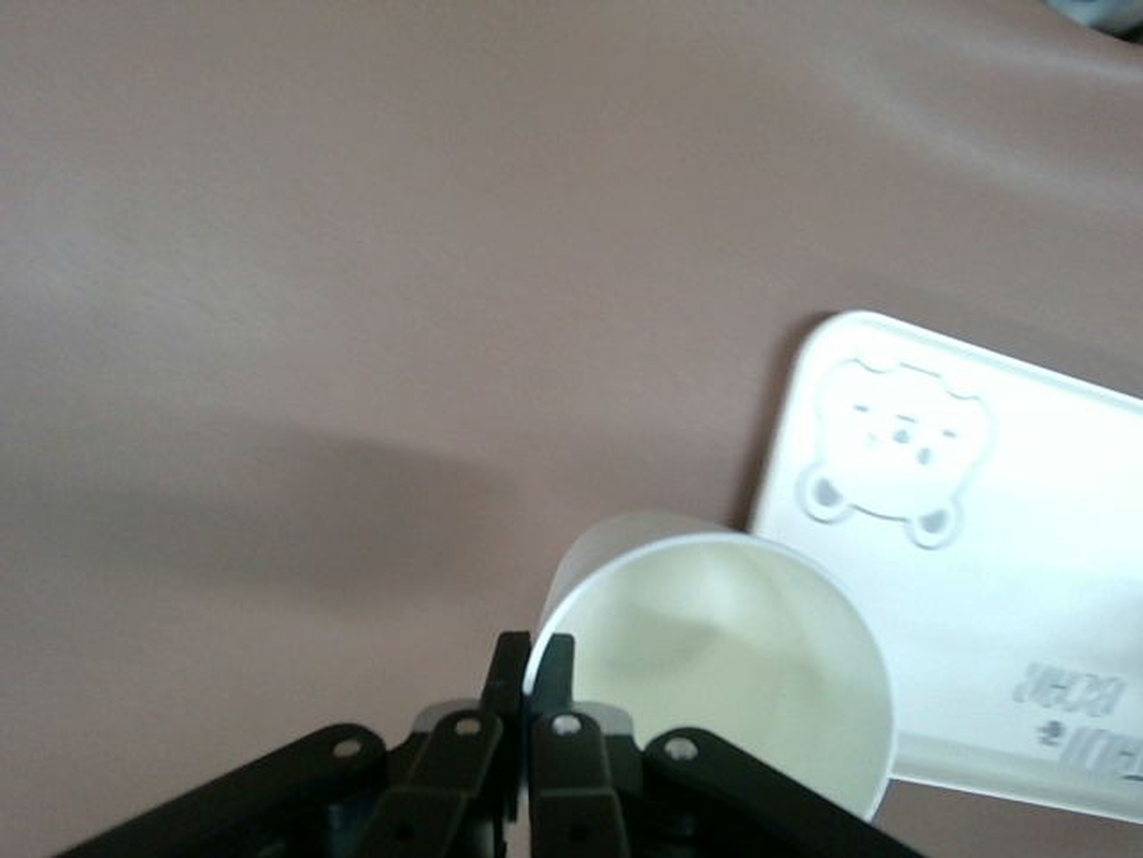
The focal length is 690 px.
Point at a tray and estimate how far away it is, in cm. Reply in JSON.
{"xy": [999, 590], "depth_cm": 36.1}
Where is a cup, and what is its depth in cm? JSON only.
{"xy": [715, 644], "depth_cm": 20.0}
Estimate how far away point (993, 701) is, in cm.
36.6
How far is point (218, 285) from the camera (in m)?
0.289
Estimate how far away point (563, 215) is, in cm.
31.1
